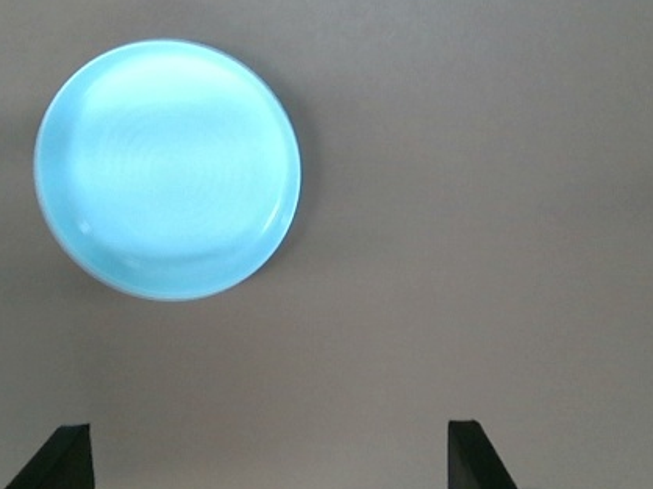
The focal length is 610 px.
[request] What horizontal-and-vertical displacement aligns the gripper with the pale blue plate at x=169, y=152?
[reply] 0.088m left, 0.072m up.
[request] How far past the fingertips, in the pointing direction, is the pale blue plate?
[reply] 0.284m.
